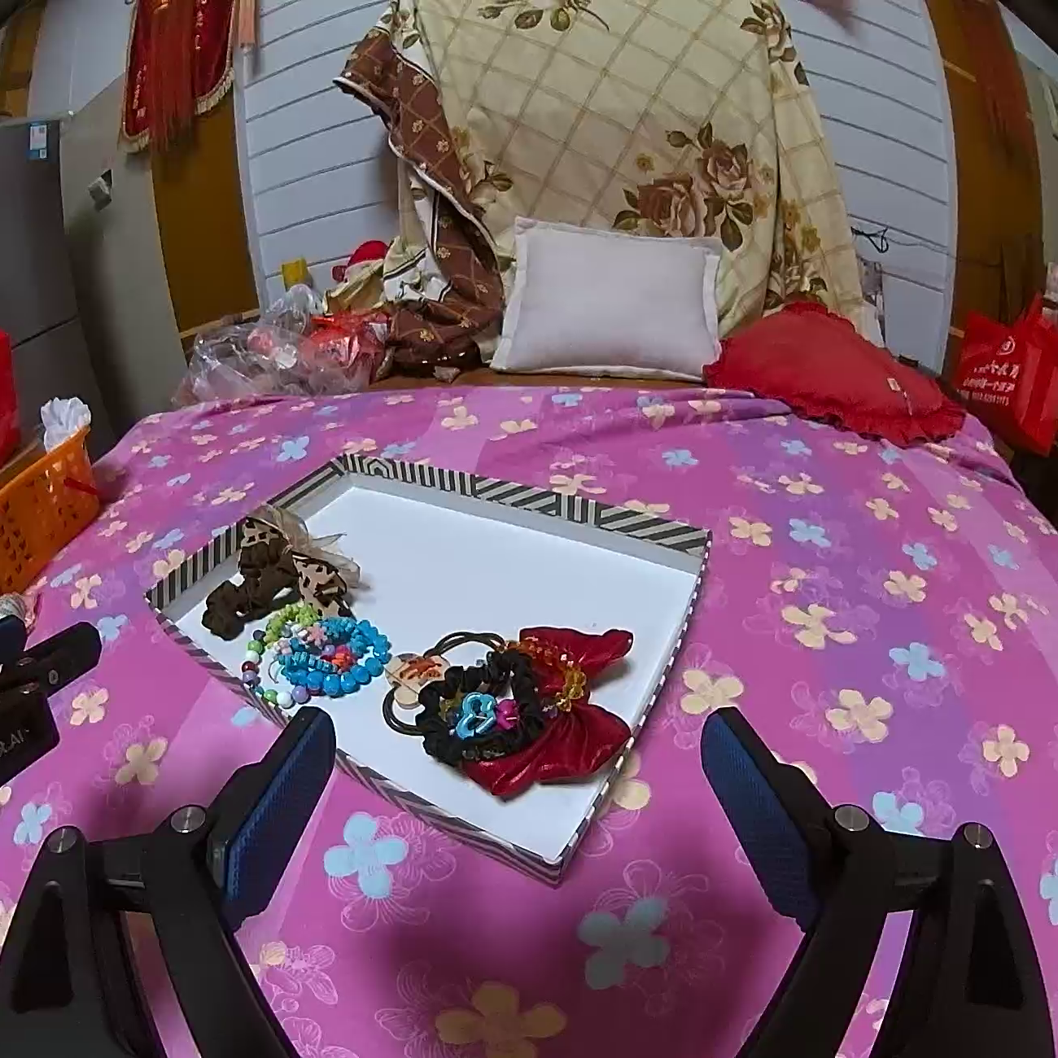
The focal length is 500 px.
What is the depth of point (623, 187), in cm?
75.6
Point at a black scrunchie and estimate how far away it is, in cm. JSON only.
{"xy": [504, 666], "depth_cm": 24.2}
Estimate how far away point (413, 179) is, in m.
0.726
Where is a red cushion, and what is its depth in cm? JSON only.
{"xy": [806, 358], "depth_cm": 59.4}
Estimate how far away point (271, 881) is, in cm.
7.0
